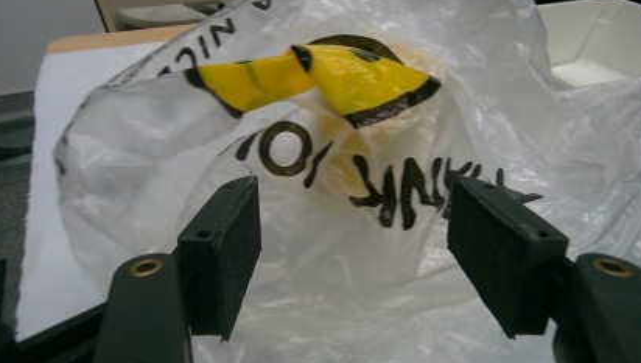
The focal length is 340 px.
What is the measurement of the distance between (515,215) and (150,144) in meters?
0.133

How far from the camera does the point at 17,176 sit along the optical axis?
1.051 m

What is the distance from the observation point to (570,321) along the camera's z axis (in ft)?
0.206

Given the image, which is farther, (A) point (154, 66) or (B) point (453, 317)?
(B) point (453, 317)

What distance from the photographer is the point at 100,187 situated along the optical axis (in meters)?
0.144

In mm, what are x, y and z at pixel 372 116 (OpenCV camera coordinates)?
(18, -22, 113)

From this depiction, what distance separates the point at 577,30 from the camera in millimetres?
442

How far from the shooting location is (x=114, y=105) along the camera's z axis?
0.133 meters

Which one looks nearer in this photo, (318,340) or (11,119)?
(318,340)

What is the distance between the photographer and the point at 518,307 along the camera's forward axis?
0.234ft

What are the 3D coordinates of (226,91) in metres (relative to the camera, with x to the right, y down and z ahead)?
(-0.035, -0.034, 0.126)

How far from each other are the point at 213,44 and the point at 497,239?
147 millimetres

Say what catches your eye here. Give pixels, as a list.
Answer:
- bag (364, 150)

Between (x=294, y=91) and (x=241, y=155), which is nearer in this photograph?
(x=294, y=91)

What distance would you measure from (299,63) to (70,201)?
0.386ft

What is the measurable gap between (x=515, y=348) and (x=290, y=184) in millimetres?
151

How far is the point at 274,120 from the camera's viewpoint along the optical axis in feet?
0.539

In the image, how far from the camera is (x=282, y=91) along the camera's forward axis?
12.7 centimetres
